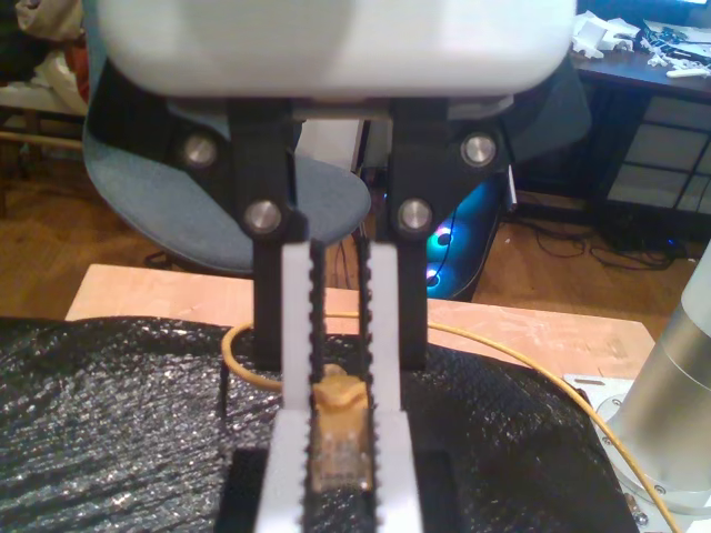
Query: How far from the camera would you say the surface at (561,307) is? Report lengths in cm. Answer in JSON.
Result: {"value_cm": 235.3}
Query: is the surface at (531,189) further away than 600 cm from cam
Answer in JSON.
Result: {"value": false}
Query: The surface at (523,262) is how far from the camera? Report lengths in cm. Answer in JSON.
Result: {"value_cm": 255.3}
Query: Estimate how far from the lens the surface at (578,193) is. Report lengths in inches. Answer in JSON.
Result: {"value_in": 116.4}
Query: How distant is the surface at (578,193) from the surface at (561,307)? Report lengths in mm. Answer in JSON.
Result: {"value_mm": 799}
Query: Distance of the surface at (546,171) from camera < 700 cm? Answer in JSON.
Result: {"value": true}
